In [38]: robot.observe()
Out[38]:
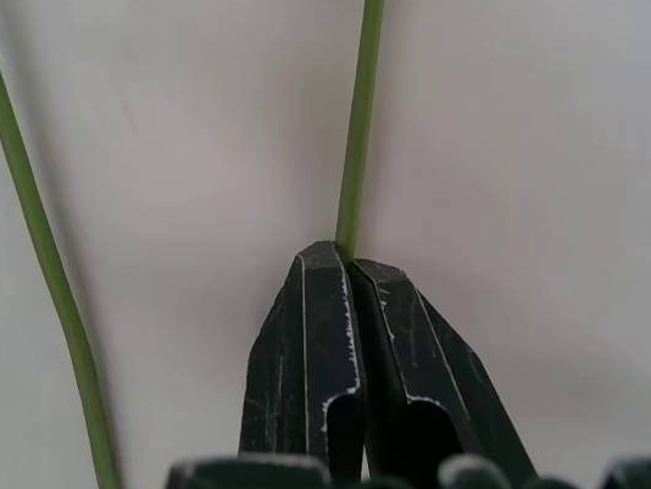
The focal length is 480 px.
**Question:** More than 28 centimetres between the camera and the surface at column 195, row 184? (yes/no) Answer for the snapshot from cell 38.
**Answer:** No.

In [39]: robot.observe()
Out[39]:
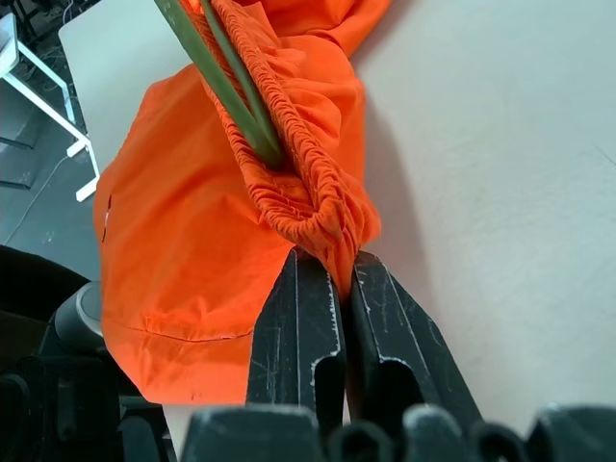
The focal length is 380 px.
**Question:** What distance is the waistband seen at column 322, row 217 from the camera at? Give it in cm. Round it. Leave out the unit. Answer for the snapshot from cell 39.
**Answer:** 7

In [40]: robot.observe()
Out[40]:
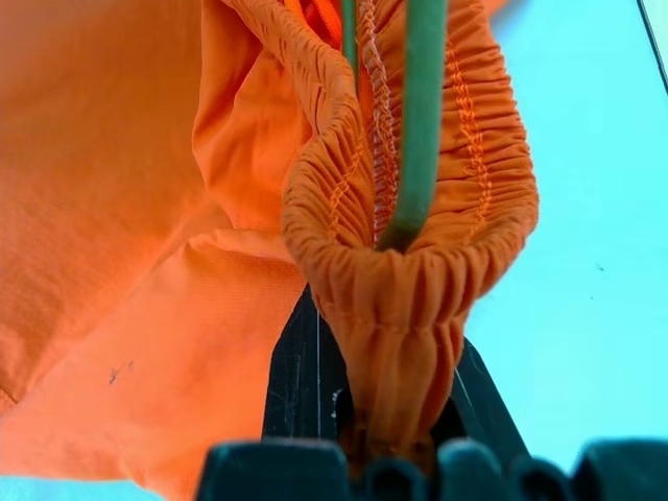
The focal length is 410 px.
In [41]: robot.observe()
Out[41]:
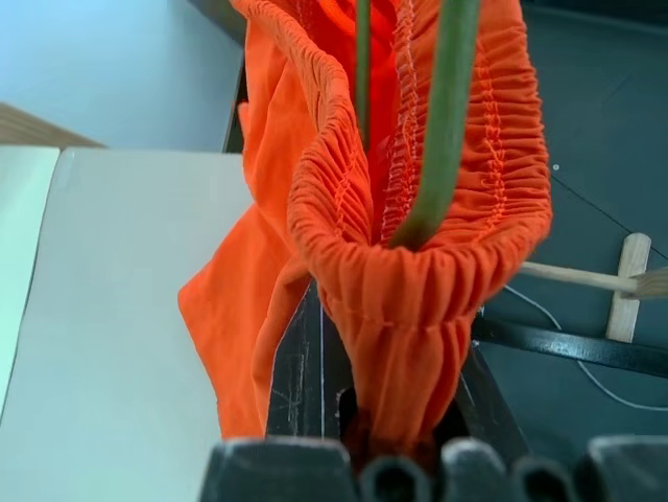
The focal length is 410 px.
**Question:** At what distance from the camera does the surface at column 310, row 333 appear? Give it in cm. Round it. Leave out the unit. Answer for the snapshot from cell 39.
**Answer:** 6

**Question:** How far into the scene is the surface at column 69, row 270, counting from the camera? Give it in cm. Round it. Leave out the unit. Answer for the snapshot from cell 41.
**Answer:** 47

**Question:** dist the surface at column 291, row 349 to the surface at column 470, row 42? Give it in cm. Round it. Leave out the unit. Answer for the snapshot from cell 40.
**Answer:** 7

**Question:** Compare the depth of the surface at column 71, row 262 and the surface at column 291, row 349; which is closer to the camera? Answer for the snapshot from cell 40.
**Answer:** surface at column 291, row 349

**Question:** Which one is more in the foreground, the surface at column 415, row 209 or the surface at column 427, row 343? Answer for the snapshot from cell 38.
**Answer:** surface at column 427, row 343

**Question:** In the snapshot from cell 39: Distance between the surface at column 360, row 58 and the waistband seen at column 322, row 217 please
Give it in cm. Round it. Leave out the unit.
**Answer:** 28

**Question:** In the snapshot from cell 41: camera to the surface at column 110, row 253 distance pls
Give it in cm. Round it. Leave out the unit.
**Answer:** 45

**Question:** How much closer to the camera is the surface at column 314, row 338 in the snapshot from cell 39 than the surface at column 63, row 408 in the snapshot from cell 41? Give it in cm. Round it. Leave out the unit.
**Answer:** 38

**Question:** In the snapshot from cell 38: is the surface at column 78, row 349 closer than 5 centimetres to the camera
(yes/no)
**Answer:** No.

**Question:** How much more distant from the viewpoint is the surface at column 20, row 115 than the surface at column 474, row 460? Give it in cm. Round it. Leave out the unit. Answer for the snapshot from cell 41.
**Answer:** 49

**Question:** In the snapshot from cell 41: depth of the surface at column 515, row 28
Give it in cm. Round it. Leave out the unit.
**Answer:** 8

